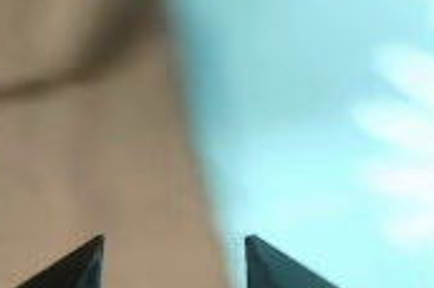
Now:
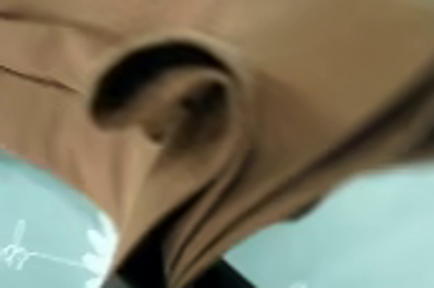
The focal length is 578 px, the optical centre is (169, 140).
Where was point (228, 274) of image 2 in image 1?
on the gripper
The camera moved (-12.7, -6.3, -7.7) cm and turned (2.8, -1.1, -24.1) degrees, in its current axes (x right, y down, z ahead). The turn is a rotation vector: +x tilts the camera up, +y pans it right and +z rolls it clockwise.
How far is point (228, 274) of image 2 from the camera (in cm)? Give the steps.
In image 1: it moves with the camera, so can't triangulate
Depth ≈ 15.8 cm
